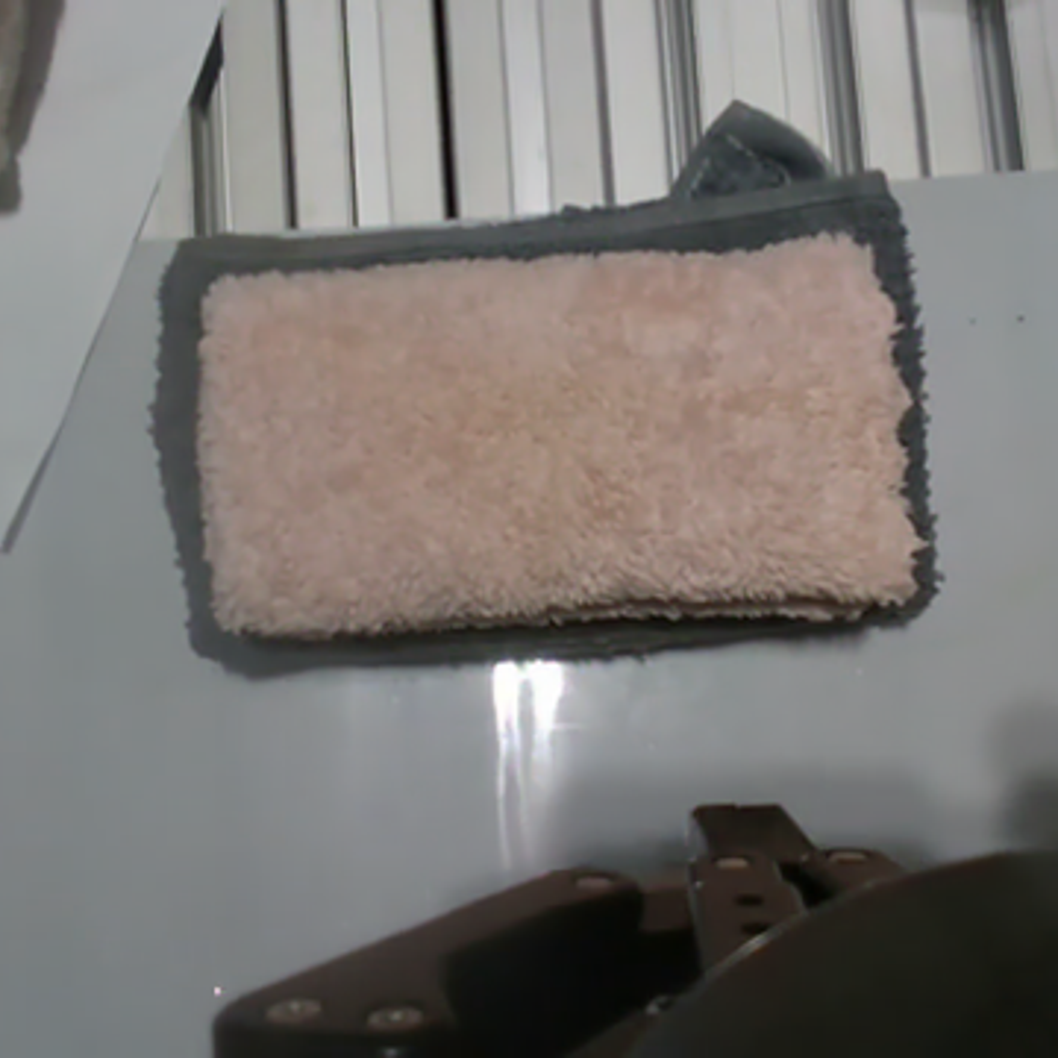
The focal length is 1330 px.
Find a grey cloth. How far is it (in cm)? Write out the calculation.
Location: (709, 221)
Edges: (521, 221), (563, 657)
Apparent size = √((563 − 521)² + (657 − 221)²) = 438 px
Real size ≈ 11.0 cm
Depth = focal length × real size / apparent size = 1330 × 11.0 / 438 = 33.4 cm
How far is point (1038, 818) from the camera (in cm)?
35.6
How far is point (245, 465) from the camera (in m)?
0.289
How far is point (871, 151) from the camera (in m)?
0.383
